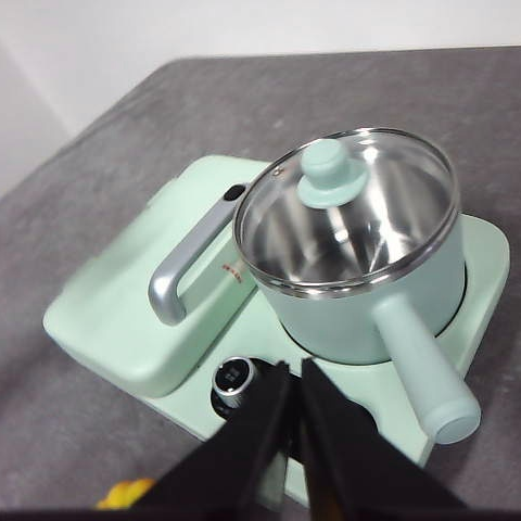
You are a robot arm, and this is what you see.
Query: How far does the arm still need to advance before the fingertips are even with the chrome handle?
Result: 23.4cm.
Query: Is the chrome handle to your left, gripper-wise?
Result: Yes.
